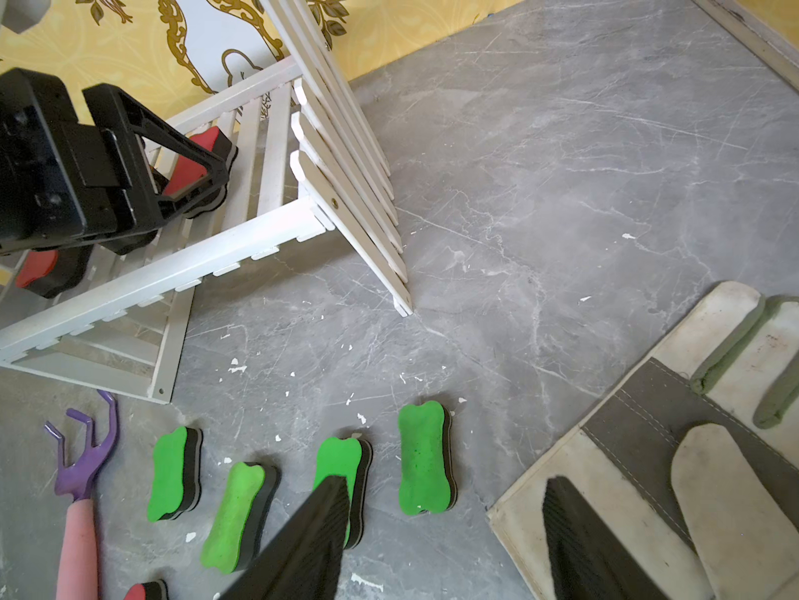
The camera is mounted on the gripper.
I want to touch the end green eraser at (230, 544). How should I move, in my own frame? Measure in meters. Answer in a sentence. Measured from the fingertips in the gripper frame, the end green eraser at (230, 544) lies 0.162 metres to the left, 0.183 metres down and 0.090 metres forward.
